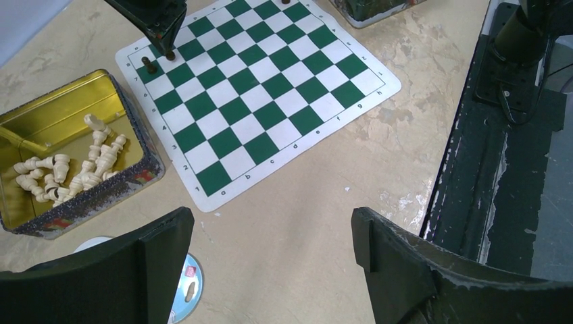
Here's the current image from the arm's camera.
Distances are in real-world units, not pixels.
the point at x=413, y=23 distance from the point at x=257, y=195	37 cm.
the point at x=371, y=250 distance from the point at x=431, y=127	33 cm.
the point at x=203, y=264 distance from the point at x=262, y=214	9 cm.
